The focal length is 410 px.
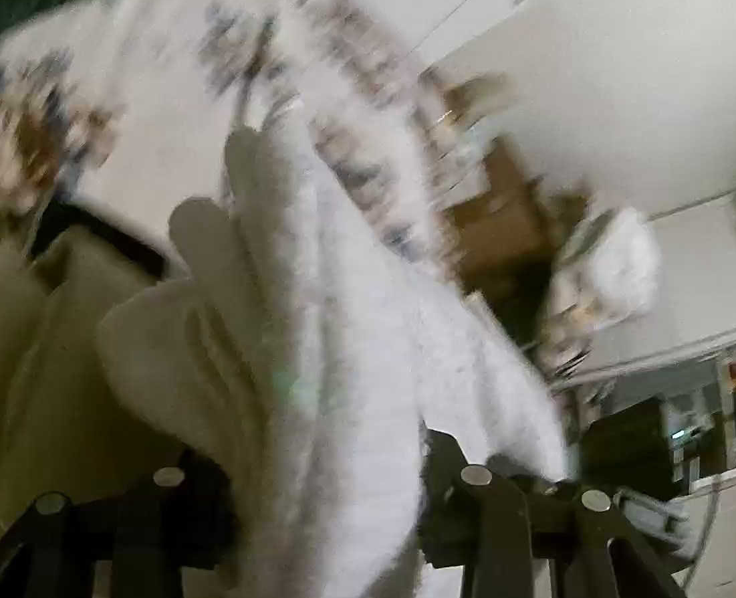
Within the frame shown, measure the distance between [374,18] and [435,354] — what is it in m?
1.25

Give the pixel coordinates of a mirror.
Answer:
(717,411)

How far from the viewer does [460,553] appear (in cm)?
6.7

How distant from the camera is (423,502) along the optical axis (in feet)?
0.25

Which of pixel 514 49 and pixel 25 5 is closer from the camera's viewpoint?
pixel 25 5

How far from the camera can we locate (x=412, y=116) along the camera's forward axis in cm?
100.7

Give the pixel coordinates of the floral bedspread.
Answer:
[2,150]

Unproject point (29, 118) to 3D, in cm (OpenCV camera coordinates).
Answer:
(-27.5, -15.1, 22.7)

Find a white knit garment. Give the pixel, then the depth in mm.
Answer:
[315,344], 76 mm

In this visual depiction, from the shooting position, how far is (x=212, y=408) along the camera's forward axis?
86mm

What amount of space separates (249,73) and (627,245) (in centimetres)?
167.9

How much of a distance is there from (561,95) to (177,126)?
1.68 meters

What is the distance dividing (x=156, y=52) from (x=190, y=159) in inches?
5.84

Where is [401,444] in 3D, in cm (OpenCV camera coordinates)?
(0.7, 2.8, 7.7)

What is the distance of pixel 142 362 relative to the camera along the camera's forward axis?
9.6cm

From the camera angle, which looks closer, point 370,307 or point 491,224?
point 370,307

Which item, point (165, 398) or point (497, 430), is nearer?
point (165, 398)

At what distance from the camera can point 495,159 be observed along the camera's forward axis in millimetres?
1734

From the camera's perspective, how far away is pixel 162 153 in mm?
351

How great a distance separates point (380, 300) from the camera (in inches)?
3.52
